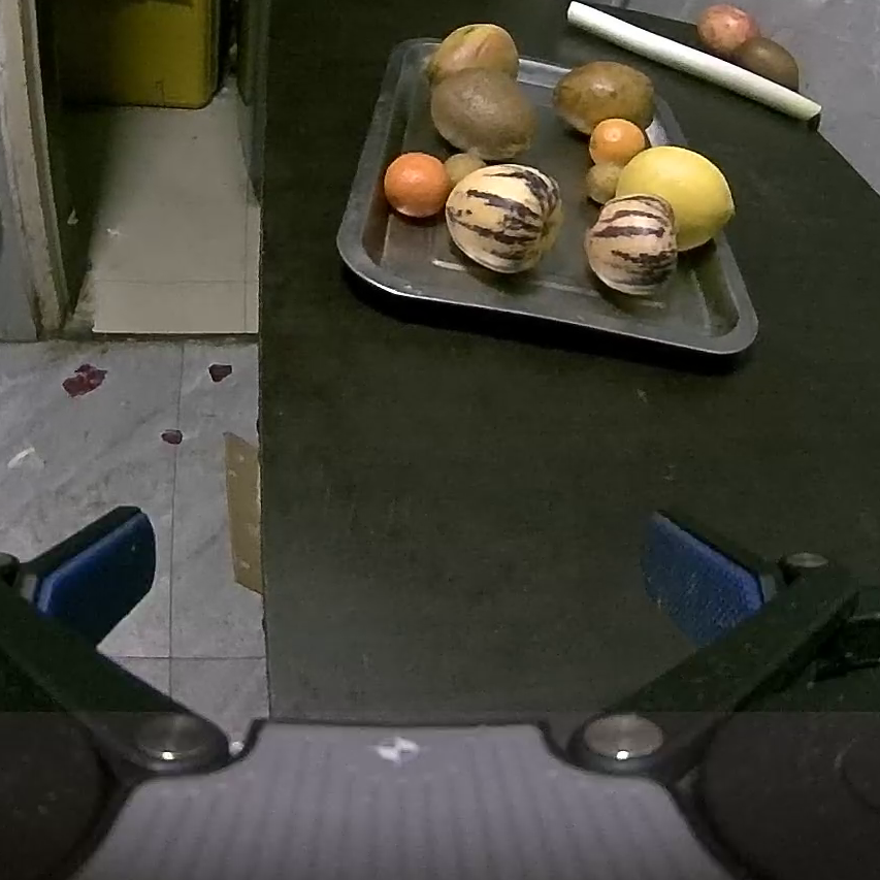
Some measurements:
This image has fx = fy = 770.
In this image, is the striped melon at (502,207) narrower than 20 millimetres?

nope

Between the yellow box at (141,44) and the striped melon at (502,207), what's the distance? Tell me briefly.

roughly 1658 millimetres

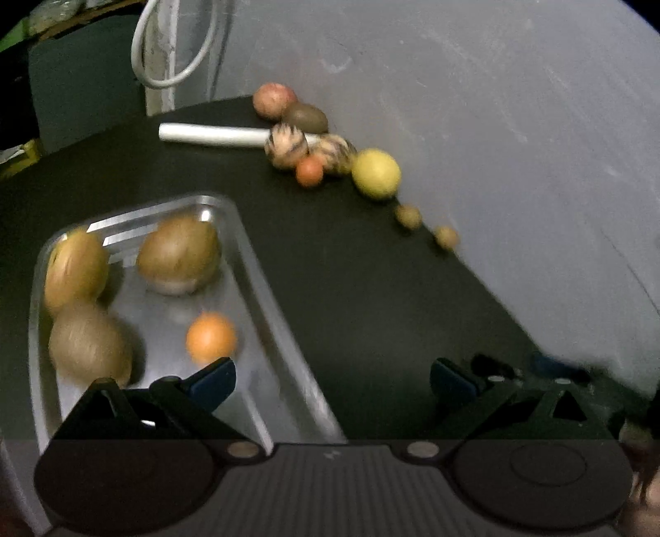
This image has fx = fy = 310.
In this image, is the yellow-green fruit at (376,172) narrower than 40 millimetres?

nope

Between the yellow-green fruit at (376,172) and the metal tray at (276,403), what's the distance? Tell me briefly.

roughly 243 millimetres

